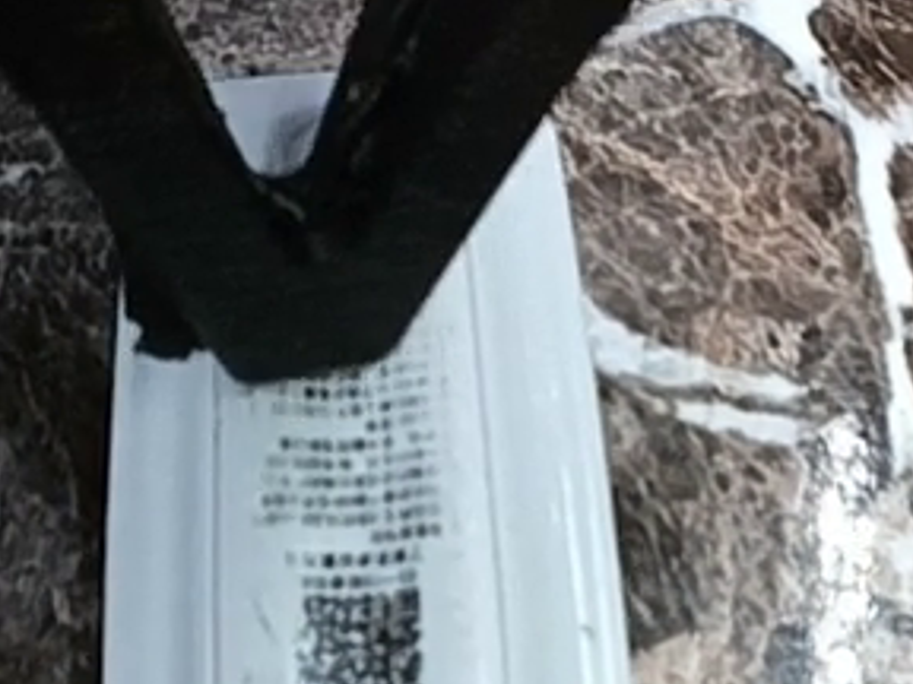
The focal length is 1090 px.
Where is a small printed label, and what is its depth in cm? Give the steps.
Pixel: (359, 558)
Edges: (218, 518), (488, 509)
Span in pixels = sqrt((488 - 218)^2 + (518 - 509)^2) = 270 px
Actual span: about 2.3 cm
Depth = focal length * actual span / span in pixels = 1090 * 2.3 / 270 = 9.3 cm
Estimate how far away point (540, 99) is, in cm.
7.4
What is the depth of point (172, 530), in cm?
9.6
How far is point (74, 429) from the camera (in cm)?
12.3
